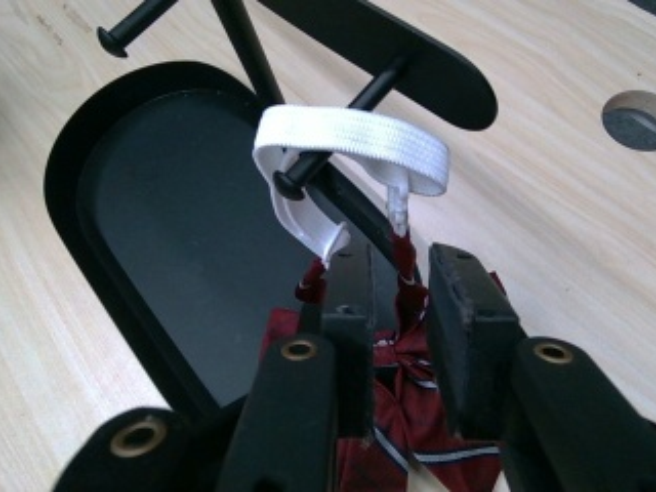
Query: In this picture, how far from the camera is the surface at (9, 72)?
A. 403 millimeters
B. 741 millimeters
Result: A
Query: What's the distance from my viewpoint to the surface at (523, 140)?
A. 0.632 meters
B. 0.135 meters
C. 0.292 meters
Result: C
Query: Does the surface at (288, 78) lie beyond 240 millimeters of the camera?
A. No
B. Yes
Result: B
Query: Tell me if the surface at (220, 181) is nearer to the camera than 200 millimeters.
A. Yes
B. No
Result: B
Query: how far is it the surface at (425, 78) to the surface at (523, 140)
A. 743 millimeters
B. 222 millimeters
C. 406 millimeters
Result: B
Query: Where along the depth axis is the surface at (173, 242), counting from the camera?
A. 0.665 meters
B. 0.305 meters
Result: B
